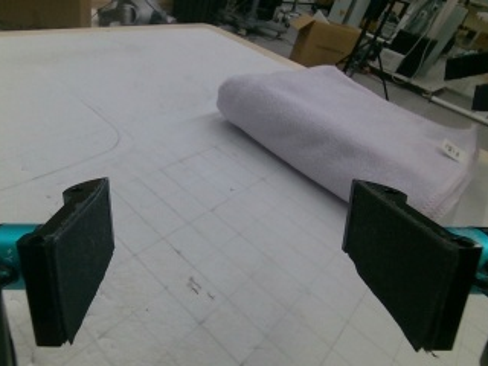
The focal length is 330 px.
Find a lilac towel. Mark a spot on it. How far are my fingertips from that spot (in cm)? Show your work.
Where the fingertips would meet: at (225, 204), depth ≈ 11.4 cm
Lilac towel: at (340, 133), depth ≈ 23.7 cm
Forward = object depth − fingertip depth = 23.7 − 11.4 = 12.3 cm
Right of the fingertips ≈ 9.4 cm
Down from the fingertips ≈ -4.3 cm
Distance = √(forward² + right² + down²) = √(12.3² + 9.4² + (-4.3)²) = 16.1 cm
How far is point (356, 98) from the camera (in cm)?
32.2
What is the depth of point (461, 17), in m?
2.736
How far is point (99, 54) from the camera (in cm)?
36.7
